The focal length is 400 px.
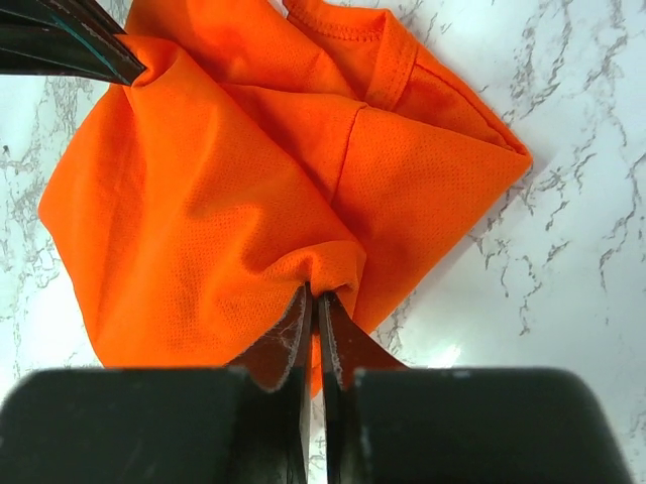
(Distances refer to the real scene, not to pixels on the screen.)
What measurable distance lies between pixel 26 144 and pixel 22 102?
3.0 centimetres

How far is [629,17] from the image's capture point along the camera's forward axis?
13.1cm

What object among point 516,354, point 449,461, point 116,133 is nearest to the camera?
point 449,461

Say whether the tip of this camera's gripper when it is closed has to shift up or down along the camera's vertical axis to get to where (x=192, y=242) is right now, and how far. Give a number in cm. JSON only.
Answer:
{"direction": "up", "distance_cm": 2.1}

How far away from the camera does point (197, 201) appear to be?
153mm

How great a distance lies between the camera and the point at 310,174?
166 mm

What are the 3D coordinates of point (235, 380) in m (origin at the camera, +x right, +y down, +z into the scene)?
(-0.007, 0.012, 0.034)

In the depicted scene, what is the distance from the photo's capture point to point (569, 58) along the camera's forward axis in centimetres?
13.9

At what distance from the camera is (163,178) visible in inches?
7.12

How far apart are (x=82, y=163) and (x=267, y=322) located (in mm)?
141

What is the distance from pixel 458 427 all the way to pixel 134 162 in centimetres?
21.2

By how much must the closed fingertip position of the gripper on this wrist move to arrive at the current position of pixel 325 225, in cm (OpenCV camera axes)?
(0.4, -2.7, 0.2)

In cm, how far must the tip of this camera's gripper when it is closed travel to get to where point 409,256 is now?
4.1

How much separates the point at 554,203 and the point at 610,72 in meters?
0.047

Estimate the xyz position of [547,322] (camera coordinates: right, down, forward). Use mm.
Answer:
(88, 31, 153)

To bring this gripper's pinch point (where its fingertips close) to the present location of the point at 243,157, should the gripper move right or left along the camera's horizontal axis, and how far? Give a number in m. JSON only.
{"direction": "left", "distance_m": 0.029}

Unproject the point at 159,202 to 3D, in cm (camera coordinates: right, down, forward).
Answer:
(-7.6, -1.9, 18.5)

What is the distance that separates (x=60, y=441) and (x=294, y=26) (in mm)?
178

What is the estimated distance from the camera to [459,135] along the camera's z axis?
0.469 feet

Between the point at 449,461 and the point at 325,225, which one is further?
the point at 325,225

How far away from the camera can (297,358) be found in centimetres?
8.4

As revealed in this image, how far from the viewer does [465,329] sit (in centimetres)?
16.7

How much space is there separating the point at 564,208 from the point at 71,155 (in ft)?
0.793

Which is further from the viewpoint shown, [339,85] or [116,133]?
[116,133]

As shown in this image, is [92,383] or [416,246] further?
[416,246]

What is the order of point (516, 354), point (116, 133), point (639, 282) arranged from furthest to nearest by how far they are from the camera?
point (116, 133), point (516, 354), point (639, 282)

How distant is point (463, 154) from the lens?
0.143m
